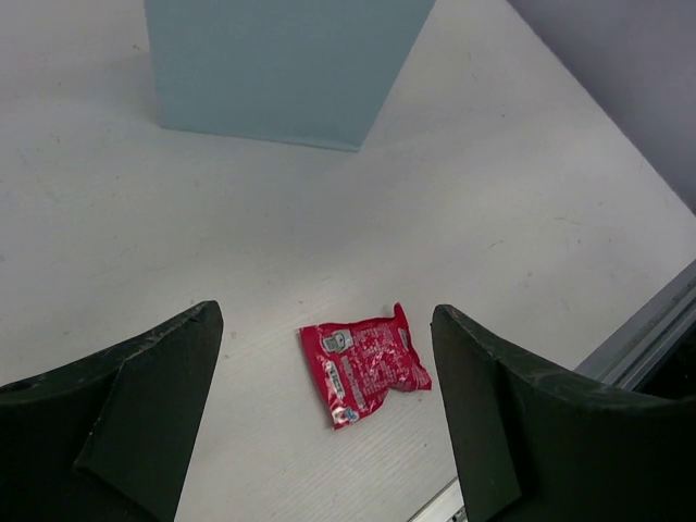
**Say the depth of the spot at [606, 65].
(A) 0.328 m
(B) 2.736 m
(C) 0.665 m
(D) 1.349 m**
C

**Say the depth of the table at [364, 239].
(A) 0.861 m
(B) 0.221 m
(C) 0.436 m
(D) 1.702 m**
C

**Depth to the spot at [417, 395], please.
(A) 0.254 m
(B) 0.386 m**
B

